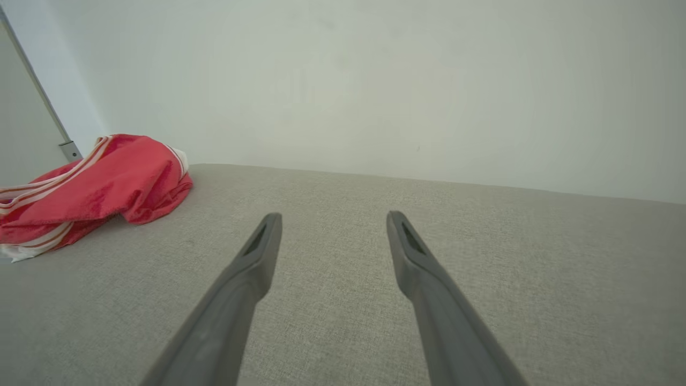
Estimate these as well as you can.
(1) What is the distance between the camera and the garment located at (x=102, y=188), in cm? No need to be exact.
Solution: Its depth is about 34 cm.
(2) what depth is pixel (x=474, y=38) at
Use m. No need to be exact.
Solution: Somewhere near 0.46 m.
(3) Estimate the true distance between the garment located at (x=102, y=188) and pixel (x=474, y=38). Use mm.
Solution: That's roughly 631 mm.
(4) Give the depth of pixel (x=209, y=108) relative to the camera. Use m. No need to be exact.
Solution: It's about 0.74 m away.
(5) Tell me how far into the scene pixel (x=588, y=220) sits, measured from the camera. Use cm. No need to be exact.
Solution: Roughly 30 cm.
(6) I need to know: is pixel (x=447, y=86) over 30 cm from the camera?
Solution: yes
